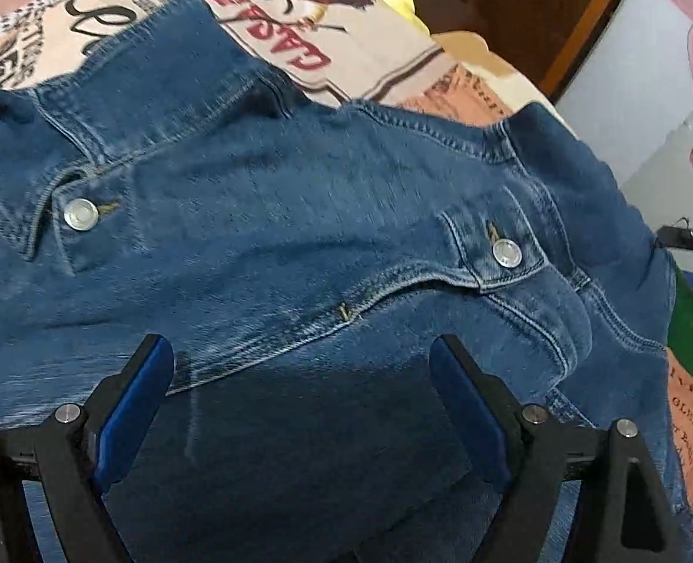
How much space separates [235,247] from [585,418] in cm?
19.6

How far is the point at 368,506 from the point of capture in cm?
12.0

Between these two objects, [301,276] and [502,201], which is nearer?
[301,276]

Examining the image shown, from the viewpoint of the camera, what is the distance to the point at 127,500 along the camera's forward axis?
0.340 ft

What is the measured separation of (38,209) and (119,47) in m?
0.103

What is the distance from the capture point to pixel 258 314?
0.499 ft

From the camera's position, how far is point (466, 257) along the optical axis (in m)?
0.173

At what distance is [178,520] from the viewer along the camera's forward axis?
104 millimetres

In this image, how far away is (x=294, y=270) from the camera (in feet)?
0.538

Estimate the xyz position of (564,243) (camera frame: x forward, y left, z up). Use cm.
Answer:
(19.4, -13.6, 1.9)

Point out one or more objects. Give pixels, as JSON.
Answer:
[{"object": "printed bedspread", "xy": [5, 58]}]

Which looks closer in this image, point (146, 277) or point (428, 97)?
point (146, 277)

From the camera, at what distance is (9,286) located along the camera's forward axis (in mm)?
127

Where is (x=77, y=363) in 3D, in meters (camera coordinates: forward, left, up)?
(0.125, 0.117, -0.040)

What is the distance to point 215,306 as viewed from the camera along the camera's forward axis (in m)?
0.149

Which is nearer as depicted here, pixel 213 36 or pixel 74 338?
pixel 74 338

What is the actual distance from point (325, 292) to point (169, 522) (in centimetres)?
11.9

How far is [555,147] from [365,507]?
227mm
